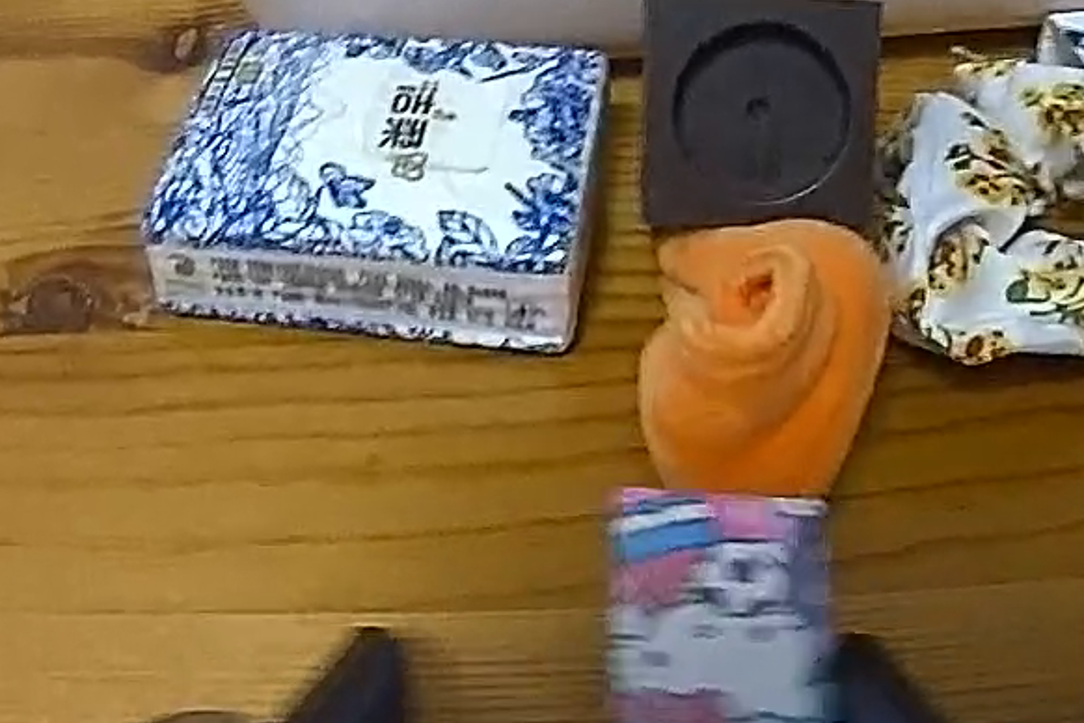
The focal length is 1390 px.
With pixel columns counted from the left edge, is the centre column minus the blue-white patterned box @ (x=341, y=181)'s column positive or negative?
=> Positive
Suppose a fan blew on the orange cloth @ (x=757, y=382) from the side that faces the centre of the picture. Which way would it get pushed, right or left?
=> Right
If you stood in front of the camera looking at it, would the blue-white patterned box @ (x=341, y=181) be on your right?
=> Yes
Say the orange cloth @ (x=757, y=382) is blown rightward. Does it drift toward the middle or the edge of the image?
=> The edge
